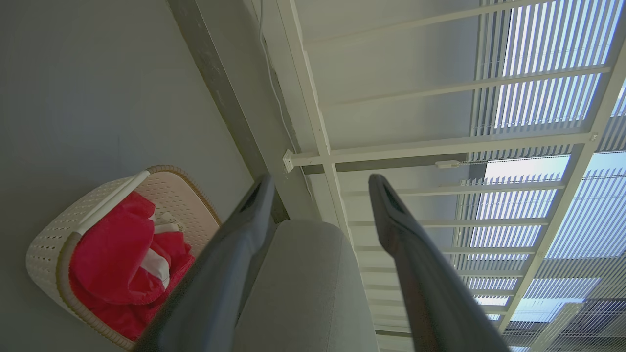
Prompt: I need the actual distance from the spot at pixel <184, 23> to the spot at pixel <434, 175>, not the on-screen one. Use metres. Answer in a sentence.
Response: They're about 1.052 m apart.

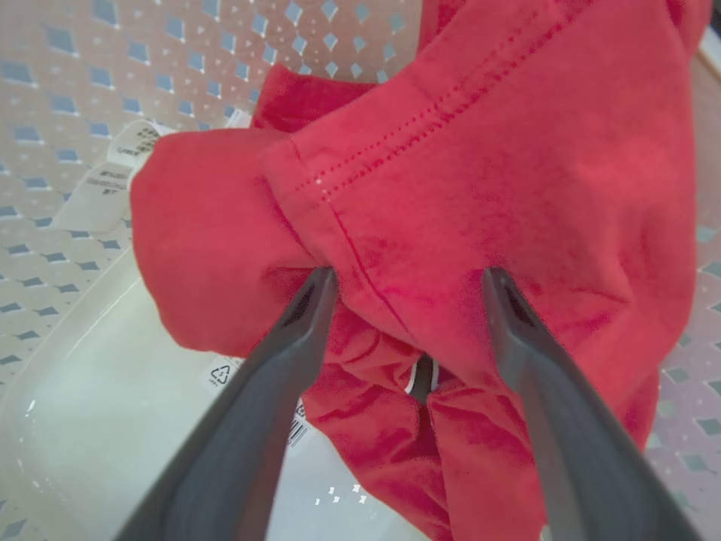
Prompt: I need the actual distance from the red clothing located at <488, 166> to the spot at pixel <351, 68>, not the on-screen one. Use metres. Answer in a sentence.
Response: They're about 0.078 m apart.

